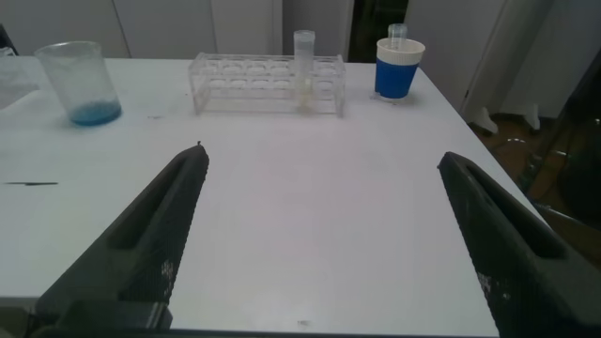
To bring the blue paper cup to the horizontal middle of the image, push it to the left.
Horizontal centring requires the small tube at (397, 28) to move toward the left.
